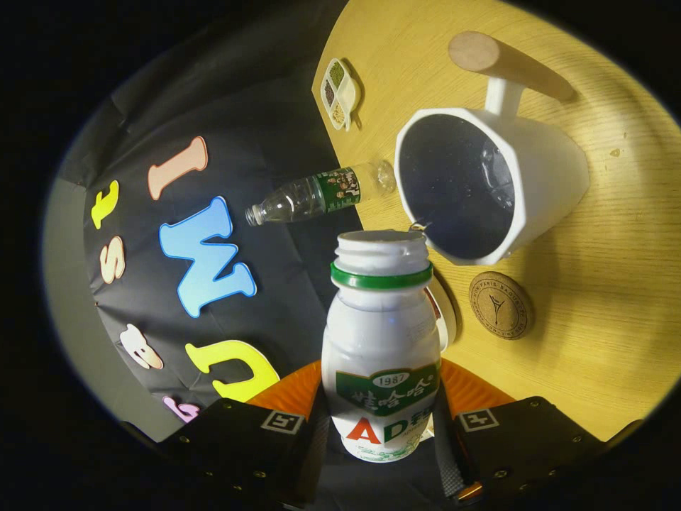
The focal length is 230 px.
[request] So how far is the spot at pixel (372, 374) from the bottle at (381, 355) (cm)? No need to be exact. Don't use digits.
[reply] One centimetre.
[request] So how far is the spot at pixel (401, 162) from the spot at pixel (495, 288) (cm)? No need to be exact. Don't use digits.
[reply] Nineteen centimetres.
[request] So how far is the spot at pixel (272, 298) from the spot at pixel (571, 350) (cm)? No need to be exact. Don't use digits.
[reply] Sixty-six centimetres.
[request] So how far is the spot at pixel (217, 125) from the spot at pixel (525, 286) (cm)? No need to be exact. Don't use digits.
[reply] Ninety-six centimetres.
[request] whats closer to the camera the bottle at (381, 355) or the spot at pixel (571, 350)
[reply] The bottle at (381, 355).
